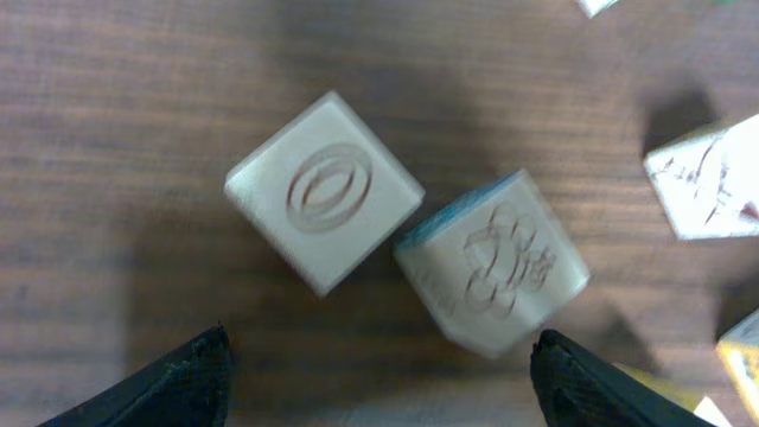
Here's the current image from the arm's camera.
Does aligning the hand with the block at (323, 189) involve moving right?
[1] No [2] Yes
1
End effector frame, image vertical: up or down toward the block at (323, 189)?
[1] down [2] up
2
